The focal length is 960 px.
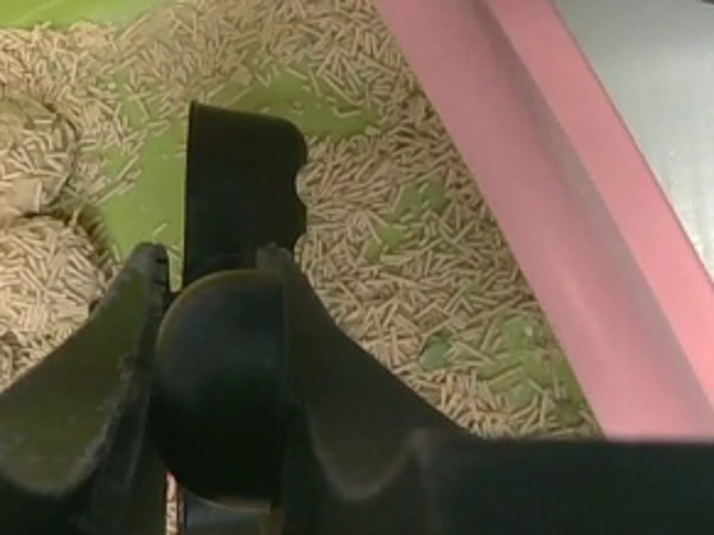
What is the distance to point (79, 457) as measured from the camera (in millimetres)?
71

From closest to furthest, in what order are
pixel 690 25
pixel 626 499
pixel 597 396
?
1. pixel 626 499
2. pixel 597 396
3. pixel 690 25

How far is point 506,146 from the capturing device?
156 millimetres

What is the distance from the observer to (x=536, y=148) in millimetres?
157

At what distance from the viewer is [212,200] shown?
194 mm

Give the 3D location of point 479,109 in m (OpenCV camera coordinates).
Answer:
(0.020, -0.026, 0.157)

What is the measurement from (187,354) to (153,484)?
1.5 cm

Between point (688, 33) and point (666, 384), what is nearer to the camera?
point (666, 384)

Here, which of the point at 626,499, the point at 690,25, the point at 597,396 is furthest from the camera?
the point at 690,25

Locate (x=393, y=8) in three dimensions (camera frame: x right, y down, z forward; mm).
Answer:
(6, -44, 159)

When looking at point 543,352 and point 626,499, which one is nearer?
point 626,499

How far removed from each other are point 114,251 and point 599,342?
7.46 inches

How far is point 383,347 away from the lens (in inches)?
11.61

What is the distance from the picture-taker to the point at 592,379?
160mm

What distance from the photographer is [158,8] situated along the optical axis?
30.0 centimetres

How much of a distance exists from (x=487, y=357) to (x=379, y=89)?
86 millimetres

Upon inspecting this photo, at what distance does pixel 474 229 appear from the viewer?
0.293m

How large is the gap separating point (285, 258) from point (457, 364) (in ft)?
0.530

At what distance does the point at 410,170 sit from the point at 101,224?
0.332ft

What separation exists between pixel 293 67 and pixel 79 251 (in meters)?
0.089

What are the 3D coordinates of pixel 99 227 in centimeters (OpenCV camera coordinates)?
(-8.4, -1.3, 30.6)

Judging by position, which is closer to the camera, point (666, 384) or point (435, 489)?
point (435, 489)

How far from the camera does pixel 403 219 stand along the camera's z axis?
0.969ft
